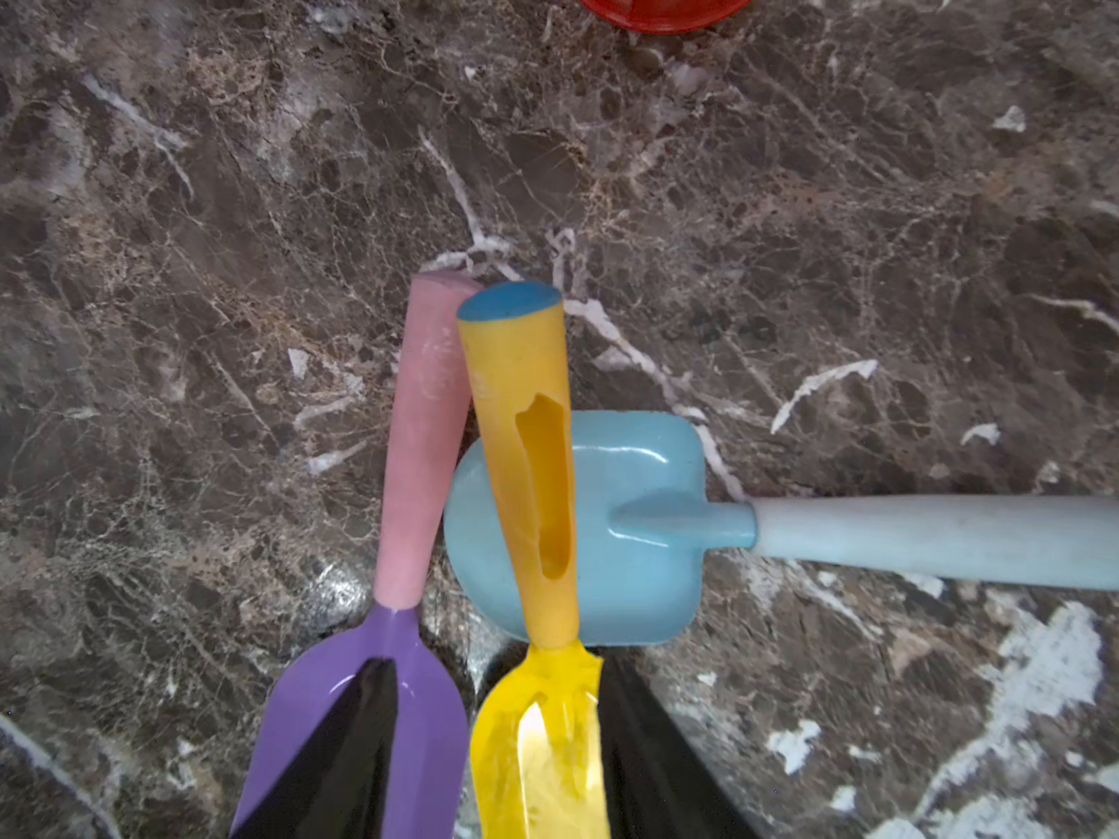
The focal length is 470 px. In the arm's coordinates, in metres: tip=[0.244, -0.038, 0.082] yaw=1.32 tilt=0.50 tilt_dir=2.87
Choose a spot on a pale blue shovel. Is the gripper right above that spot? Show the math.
Pale blue shovel: pixel (1036, 540)
Spot straight below the gripper: (494, 584)
Gap right in the picture ~ 0.155 m
Gap up in the picture ~ 0.018 m
Picture right, in the arm's axes = (cos(yaw), sin(yaw)) = (cos(1.32), sin(1.32)) = (0.248, 0.969)
Picture up, in the arm's axes = (-sin(yaw), cos(yaw)) = (-0.969, 0.248)
Move = gap right * picture right + gap up * picture up = 0.155 * (0.248, 0.969) + 0.018 * (-0.969, 0.248) = (0.021, 0.155) m
Target = tip + move = (0.244, -0.038) + (0.021, 0.155) = (0.265, 0.117) m
Length of the move = sqrt(0.021**2 + 0.155**2) = 0.156 m
Lined up (within 0.02 m)? 0.156 >= 0.02, so no
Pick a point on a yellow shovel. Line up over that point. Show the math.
Yellow shovel: pixel (537, 729)
Spot straight below the gripper: (494, 584)
Gap right in the picture ~ 0.015 m
Gap up in the picture ~ -0.052 m
Picture right, in the arm's axes = (cos(yaw), sin(yaw)) = (cos(1.32), sin(1.32)) = (0.248, 0.969)
Picture up, in the arm's axes = (-sin(yaw), cos(yaw)) = (-0.969, 0.248)
Move = gap right * picture right + gap up * picture up = 0.015 * (0.248, 0.969) + (-0.052) * (-0.969, 0.248) = (0.054, 0.002) m
Target = tip + move = (0.244, -0.038) + (0.054, 0.002) = (0.298, -0.036) m
Length of the move = sqrt(0.054**2 + 0.002**2) = 0.054 m
Lined up already (within 0.02 m)? 0.054 >= 0.02, so no
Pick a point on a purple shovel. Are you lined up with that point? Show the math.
Purple shovel: pixel (430, 409)
Spot straight below the gripper: (494, 584)
Gap right in the picture ~ -0.020 m
Gap up in the picture ~ 0.054 m
Picture right, in the arm's axes = (cos(yaw), sin(yaw)) = (cos(1.32), sin(1.32)) = (0.248, 0.969)
Picture up, in the arm's axes = (-sin(yaw), cos(yaw)) = (-0.969, 0.248)
Move = gap right * picture right + gap up * picture up = -0.020 * (0.248, 0.969) + 0.054 * (-0.969, 0.248) = (-0.057, -0.006) m
Target = tip + move = (0.244, -0.038) + (-0.057, -0.006) = (0.187, -0.044) m
Length of the move = sqrt((-0.057)**2 + (-0.006)**2) = 0.057 m
Lined up (within 0.02 m)? 0.057 >= 0.02, so no
